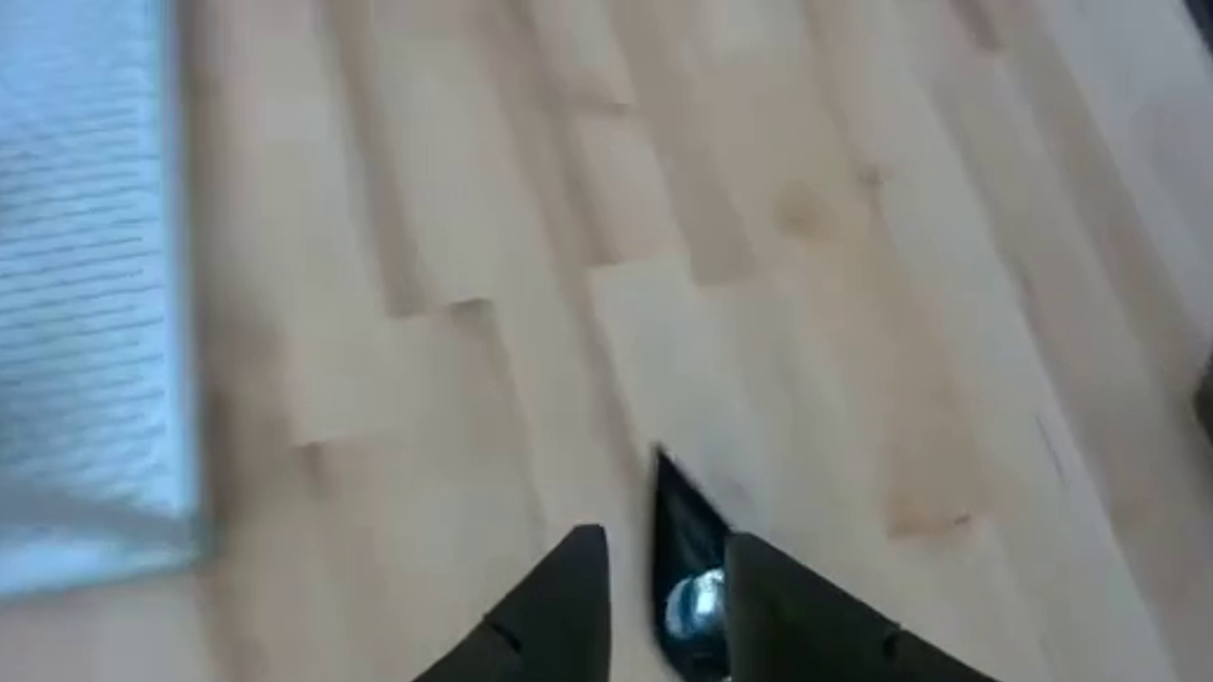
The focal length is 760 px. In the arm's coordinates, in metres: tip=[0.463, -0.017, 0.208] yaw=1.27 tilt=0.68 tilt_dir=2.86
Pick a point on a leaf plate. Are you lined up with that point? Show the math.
Leaf plate: pixel (687, 605)
Where the gripper would land, going straight down: (641, 642)
Gap right in the picture ≈ 0.017 m
Gap up in the picture ≈ 0.013 m
Picture right, in the arm's axes = (cos(yaw), sin(yaw)) = (cos(1.27), sin(1.27)) = (0.296, 0.955)
Picture up, in the arm's axes = (-sin(yaw), cos(yaw)) = (-0.955, 0.296)
Move = gap right * picture right + gap up * picture up = 0.017 * (0.296, 0.955) + 0.013 * (-0.955, 0.296) = (-0.007, 0.020) m
New position = tip + move = (0.463, -0.017) + (-0.007, 0.020) = (0.456, 0.003) m
Length of the move = sqrt((-0.007)^2 + 0.020^2) = 0.021 m
Lined up (within 0.02 m)? 0.021 >= 0.02, so no
